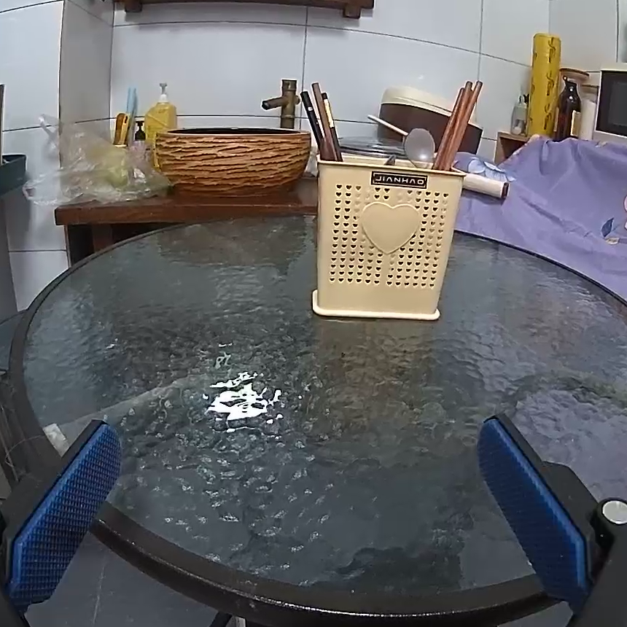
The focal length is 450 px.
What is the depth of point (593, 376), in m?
0.36
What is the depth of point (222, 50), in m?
1.19
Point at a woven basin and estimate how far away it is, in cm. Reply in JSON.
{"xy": [201, 158], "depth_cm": 91.6}
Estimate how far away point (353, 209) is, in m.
0.41
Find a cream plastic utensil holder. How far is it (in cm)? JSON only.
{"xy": [383, 221], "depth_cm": 41.5}
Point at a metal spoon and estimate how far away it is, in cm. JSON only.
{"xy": [420, 145], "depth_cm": 44.6}
